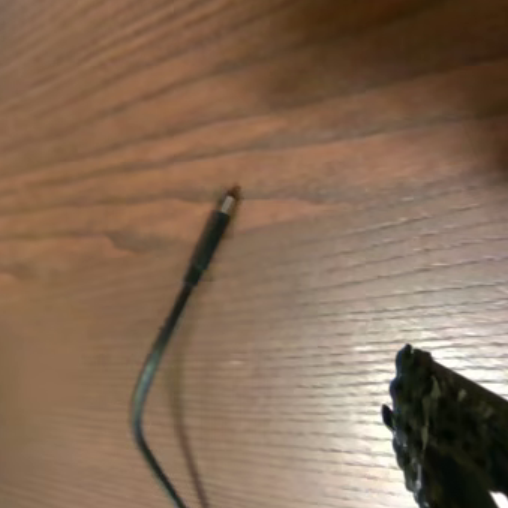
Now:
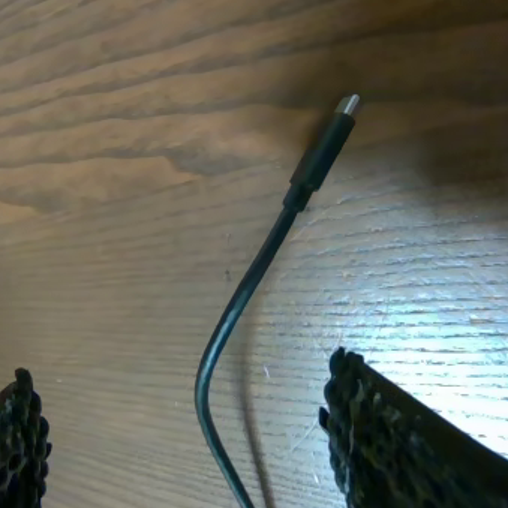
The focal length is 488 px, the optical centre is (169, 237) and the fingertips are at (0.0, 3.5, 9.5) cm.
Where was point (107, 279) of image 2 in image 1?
[70, 334]
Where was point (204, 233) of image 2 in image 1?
[141, 297]
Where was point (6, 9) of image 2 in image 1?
out of view
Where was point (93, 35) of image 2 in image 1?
[47, 141]
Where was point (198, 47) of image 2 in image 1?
[124, 154]
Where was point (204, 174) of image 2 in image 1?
[137, 252]
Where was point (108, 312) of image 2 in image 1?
[73, 361]
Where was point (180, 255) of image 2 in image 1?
[124, 314]
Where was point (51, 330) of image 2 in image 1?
[29, 376]
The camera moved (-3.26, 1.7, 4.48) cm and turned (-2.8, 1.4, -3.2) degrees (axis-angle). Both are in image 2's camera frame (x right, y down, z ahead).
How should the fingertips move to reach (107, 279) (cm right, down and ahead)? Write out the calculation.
Same point in image 1: (70, 334)
Lens distortion: small
With the camera's turn undone = (70, 334) rotated by (2.8, -1.4, 3.2) degrees = (54, 304)
Shift in x = 54 - 107 = -53 px
Pixels from centre = 54 - 169 = -115 px
Depth = (focal length * move right - pixels from centre * move ahead) / shift = (488 * (-3.26) - (-115) * 4.48) / (-53) = (-1590.88 - (-515.2)) / (-53) = -1075.68 / (-53) = 20.3 cm
Right of the camera = (x - centre x) * depth / focal length = (107 - 169) * 20.3 / 488 = -2.6 cm
Down from the camera = (y - centre y) * depth / focal length = (279 - 237) * 20.3 / 488 = 1.7 cm
Offset = (right, down, depth) - fingertips = (-2.6, 1.7, 20.3) - (0.0, 3.5, 9.5) = (-2.6, -1.8, 10.8) cm
Between the fingers? no
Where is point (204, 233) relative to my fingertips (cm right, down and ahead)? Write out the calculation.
Same point in image 1: (141, 297)
Lens distortion: small
With the camera's turn undone = (141, 297) rotated by (2.8, -1.4, 3.2) degrees = (127, 271)
Shift in x = 127 - 204 = -77 px
Pixels from centre = 127 - 169 = -42 px
Depth = (focal length * move right - pixels from centre * move ahead) / shift = (488 * (-3.26) - (-42) * 4.48) / (-77) = (-1590.88 - (-188.16)) / (-77) = -1402.72 / (-77) = 18.2 cm
Right of the camera = (x - centre x) * depth / focal length = (204 - 169) * 18.2 / 488 = 1.3 cm
Down from the camera = (y - centre y) * depth / focal length = (233 - 237) * 18.2 / 488 = -0.1 cm
Offset = (right, down, depth) - fingertips = (1.3, -0.1, 18.2) - (0.0, 3.5, 9.5) = (1.3, -3.6, 8.7) cm
Between the fingers? no
